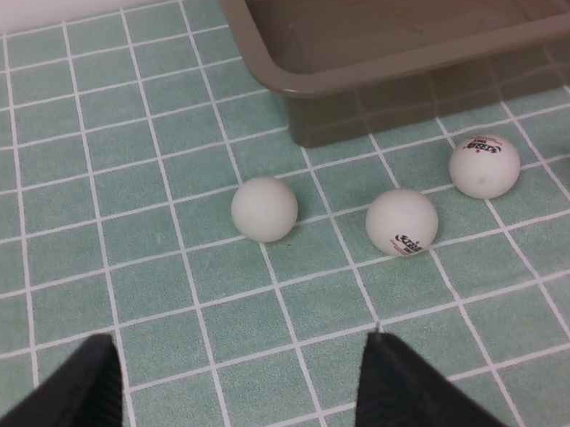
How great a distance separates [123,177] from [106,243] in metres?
0.053

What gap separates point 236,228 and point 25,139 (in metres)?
0.171

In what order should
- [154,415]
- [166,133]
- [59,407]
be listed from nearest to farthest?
[59,407] < [154,415] < [166,133]

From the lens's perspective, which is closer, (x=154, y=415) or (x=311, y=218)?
(x=154, y=415)

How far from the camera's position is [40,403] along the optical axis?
0.284 ft

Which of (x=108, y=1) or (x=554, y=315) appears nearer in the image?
(x=554, y=315)

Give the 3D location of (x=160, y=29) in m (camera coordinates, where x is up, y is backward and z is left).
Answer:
(0.148, -0.518, 0.100)

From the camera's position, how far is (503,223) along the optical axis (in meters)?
0.415

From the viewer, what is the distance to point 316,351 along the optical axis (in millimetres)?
364

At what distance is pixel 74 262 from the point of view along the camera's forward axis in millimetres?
393

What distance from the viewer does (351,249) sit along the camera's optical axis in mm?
402

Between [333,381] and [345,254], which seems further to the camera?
[345,254]

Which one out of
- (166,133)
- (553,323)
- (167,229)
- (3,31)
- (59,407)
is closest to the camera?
(59,407)

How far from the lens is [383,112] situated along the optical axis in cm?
42.4

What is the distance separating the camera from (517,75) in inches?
17.11

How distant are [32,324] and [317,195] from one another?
193 mm

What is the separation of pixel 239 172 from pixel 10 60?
215 millimetres

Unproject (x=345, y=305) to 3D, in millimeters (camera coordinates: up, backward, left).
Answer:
(-53, -380, -35)

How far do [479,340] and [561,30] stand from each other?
175 mm

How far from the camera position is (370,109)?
414 mm

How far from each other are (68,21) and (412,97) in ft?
0.950

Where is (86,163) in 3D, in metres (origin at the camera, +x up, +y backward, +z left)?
(0.035, -0.438, 0.136)

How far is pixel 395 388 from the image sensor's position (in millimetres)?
98
